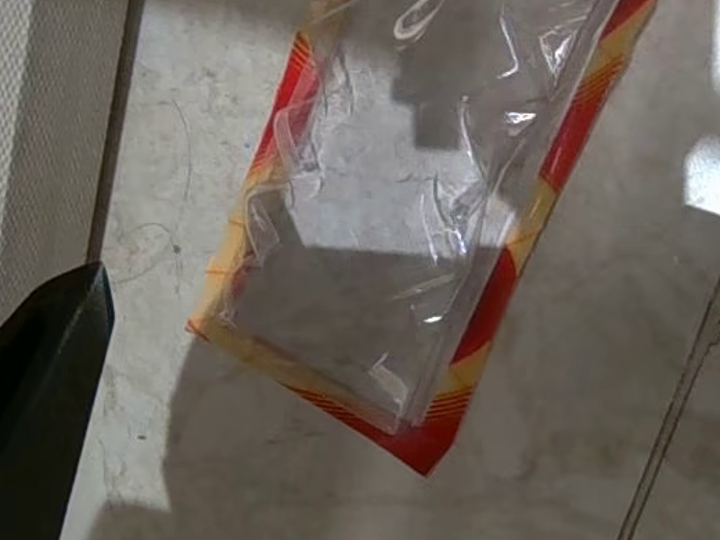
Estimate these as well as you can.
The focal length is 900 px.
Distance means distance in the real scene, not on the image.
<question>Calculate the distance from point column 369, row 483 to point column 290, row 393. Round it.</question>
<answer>3 cm.</answer>
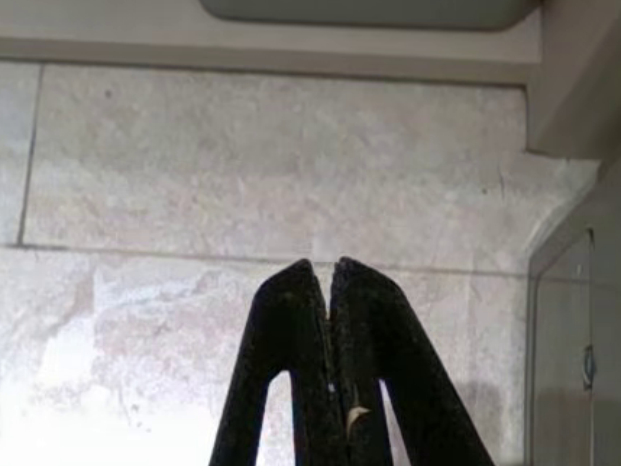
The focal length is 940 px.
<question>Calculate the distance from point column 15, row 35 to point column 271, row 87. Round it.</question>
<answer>18 cm.</answer>
